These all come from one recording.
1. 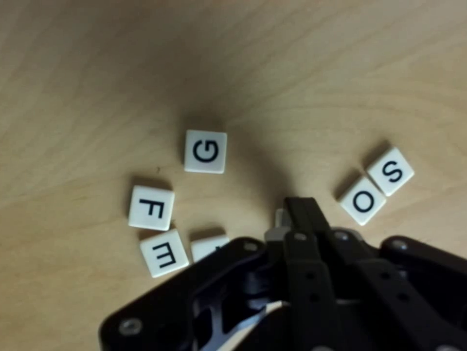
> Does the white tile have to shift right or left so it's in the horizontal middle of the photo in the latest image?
left
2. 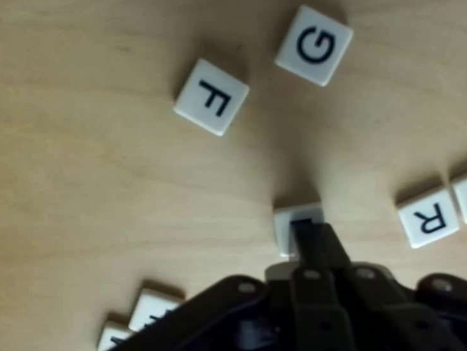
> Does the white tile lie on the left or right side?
right
